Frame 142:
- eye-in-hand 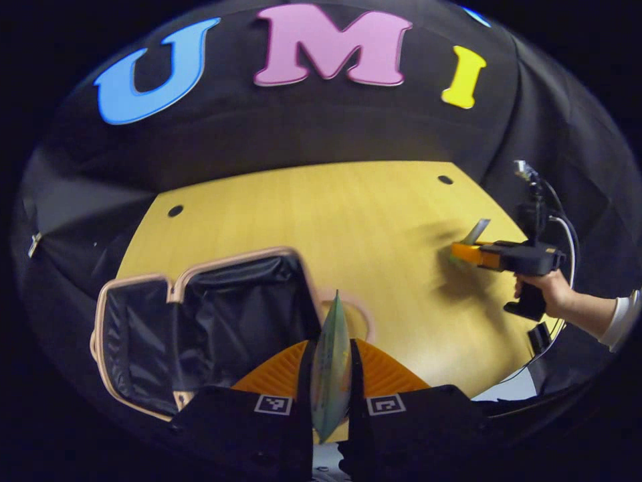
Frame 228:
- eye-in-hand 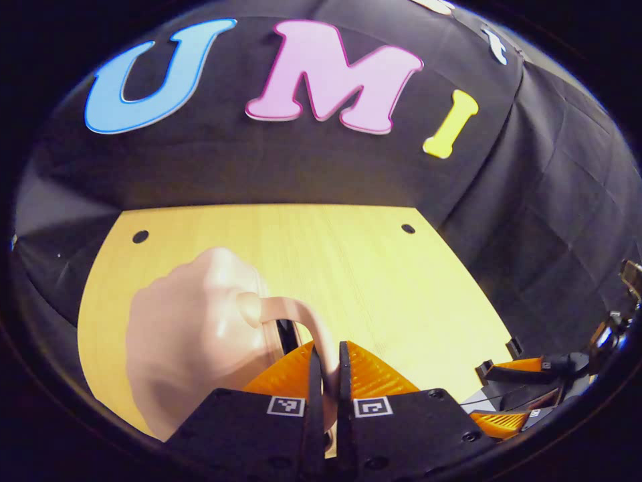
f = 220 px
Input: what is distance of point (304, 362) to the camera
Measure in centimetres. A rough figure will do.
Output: roughly 10 centimeters
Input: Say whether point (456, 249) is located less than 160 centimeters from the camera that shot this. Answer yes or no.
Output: yes
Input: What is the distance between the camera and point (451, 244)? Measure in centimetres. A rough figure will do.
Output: roughly 72 centimeters
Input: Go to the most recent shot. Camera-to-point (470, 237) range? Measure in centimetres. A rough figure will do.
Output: roughly 65 centimeters
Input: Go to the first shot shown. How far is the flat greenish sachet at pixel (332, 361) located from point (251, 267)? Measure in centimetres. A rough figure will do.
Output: roughly 19 centimeters
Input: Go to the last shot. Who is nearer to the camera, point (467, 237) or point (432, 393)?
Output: point (432, 393)
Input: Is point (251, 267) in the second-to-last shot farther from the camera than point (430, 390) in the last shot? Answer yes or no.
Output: yes
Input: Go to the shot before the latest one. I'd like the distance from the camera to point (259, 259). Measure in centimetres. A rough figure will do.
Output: roughly 26 centimeters
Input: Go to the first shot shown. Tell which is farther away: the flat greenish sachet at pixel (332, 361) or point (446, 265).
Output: point (446, 265)
